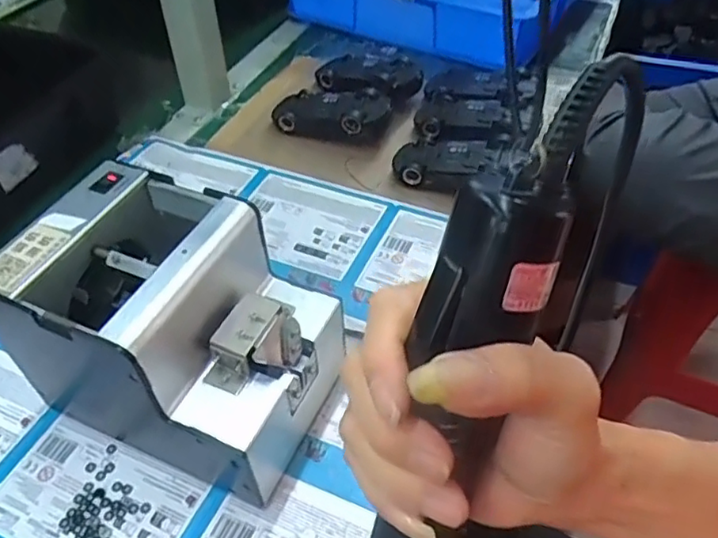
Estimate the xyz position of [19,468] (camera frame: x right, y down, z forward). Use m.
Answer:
(-0.235, 0.138, 0.425)

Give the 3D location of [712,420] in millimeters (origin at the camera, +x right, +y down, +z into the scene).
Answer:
(609, 261, 1057)

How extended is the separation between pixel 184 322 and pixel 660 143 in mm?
563

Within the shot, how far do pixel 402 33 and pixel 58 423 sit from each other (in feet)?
2.13

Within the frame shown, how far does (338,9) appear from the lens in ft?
2.88

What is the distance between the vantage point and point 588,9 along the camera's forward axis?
3.271ft

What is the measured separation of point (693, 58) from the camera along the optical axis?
3.758ft

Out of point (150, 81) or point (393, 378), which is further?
point (150, 81)

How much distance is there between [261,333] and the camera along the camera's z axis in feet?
1.21

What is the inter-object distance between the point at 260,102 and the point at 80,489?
549mm

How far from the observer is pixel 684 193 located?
0.68 meters

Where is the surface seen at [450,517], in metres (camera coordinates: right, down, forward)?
(0.032, 0.087, 0.214)

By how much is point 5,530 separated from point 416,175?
17.60 inches

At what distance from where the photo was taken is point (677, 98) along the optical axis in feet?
3.24

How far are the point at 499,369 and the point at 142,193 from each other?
314mm

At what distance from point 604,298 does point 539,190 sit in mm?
1465

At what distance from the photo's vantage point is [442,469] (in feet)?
0.69

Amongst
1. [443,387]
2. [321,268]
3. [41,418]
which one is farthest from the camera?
[321,268]

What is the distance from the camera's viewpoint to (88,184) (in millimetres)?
404

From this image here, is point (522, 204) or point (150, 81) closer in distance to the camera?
point (522, 204)

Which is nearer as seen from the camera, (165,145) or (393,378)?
(393,378)

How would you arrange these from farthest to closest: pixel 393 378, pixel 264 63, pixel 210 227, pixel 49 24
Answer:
pixel 49 24, pixel 264 63, pixel 210 227, pixel 393 378

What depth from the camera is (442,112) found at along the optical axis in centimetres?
68.2
